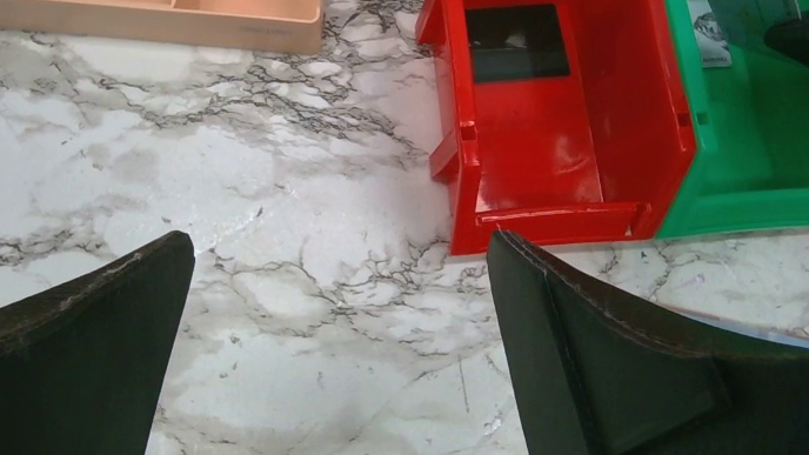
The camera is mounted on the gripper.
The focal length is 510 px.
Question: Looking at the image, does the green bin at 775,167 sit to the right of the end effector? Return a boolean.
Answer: True

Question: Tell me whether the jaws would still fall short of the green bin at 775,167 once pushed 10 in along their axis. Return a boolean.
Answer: False

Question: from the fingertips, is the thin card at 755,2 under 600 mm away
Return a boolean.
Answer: True

